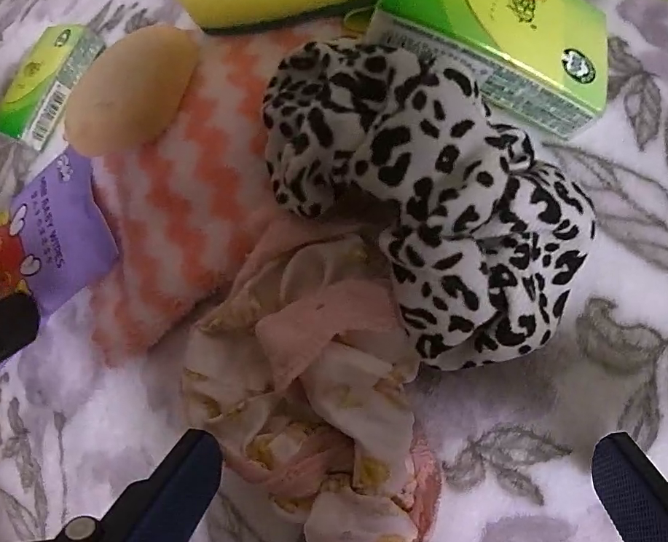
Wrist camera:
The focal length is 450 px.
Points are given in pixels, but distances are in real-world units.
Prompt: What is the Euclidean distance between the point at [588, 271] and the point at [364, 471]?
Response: 0.080 m

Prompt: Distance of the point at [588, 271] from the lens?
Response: 0.109 m

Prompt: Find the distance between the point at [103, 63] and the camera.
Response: 0.125 m

